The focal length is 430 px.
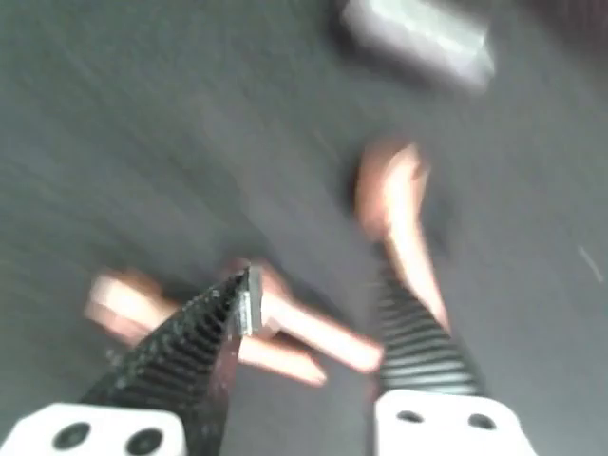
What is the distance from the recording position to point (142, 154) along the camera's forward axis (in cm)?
11.5

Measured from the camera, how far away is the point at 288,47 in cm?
10.6

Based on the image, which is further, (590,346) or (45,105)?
(590,346)

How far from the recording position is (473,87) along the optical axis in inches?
4.44

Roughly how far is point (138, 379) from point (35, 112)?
72 mm

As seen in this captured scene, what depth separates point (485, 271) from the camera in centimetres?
13.7

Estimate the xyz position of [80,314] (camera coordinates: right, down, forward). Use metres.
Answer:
(-0.067, 0.029, 0.134)

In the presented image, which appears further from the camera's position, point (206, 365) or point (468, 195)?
point (468, 195)

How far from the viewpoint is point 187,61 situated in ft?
0.348

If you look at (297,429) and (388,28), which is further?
(297,429)

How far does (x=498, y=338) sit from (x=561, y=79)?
0.086m

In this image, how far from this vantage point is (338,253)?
131 millimetres

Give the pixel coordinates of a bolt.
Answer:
[321, 332]

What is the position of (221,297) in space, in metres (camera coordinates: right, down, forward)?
(-0.019, 0.020, 0.113)

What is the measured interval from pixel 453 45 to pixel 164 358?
10.0cm

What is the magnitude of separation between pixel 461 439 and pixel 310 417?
0.329ft

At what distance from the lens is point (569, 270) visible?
0.139m

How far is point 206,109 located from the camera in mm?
111
